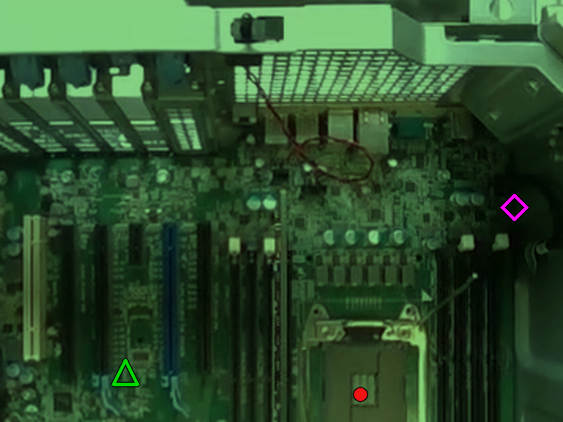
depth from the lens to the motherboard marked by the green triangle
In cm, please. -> 36.4 cm.
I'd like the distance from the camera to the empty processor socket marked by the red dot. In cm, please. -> 37.1 cm.
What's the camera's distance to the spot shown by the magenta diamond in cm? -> 38.9 cm.
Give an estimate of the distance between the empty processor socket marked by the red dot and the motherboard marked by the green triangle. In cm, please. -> 14.3 cm.
